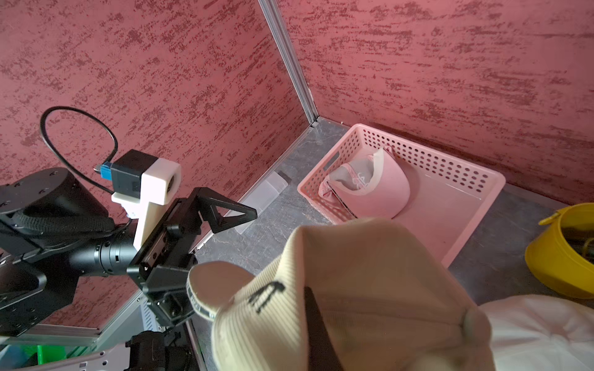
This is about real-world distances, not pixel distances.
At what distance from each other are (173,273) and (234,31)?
0.594 metres

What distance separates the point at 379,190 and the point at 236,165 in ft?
1.559

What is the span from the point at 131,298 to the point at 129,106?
0.583 metres

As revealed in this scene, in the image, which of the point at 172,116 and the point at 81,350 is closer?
the point at 172,116

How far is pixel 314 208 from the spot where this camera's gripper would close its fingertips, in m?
0.506

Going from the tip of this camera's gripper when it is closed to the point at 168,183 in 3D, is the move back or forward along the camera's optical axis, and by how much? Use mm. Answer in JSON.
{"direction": "forward", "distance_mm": 92}

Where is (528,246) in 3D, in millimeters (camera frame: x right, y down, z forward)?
(414, 107, 365)

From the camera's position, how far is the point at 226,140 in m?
0.678

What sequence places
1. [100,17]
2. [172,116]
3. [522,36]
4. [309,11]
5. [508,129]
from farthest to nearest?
[172,116] → [309,11] → [100,17] → [508,129] → [522,36]

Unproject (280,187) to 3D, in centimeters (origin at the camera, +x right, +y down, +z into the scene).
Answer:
(-4.1, 1.7, 67.1)

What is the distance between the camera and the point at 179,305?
204mm

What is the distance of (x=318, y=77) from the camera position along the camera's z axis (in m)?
0.678

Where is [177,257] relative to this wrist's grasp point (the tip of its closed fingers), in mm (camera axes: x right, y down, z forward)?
(-133, 31, 143)

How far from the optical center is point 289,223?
1.974 ft

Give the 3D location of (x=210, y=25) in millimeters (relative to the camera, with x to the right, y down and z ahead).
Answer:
(-210, -368, 527)

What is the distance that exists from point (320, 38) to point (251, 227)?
538 millimetres

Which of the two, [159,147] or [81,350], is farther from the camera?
[81,350]

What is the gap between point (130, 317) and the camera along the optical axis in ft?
2.151

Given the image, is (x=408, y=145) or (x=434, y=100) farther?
(x=408, y=145)

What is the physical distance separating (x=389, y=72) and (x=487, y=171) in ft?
0.890

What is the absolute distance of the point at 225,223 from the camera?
0.972 feet

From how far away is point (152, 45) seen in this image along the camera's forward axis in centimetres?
47.3

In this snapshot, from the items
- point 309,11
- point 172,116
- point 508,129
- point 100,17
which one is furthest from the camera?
point 172,116

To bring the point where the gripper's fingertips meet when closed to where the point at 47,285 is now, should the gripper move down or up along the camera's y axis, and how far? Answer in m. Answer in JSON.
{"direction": "down", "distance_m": 0.047}

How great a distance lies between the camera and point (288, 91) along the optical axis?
749mm

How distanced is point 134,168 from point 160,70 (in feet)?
1.454

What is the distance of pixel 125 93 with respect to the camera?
0.478 metres
